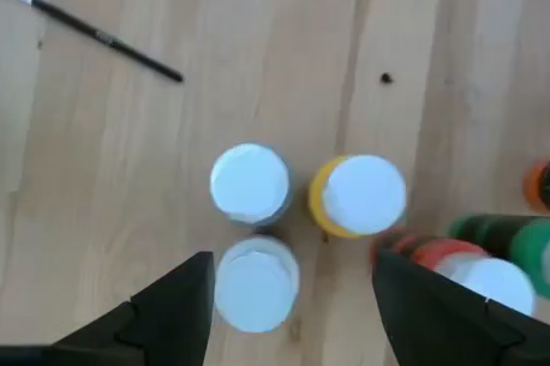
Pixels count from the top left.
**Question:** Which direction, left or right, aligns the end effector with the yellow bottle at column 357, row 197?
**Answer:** right

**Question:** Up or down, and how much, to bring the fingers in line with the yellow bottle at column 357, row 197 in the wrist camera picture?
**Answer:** 0.011 metres up

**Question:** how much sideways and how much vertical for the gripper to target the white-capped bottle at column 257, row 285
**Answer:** 0.009 metres to the left, 0.016 metres down

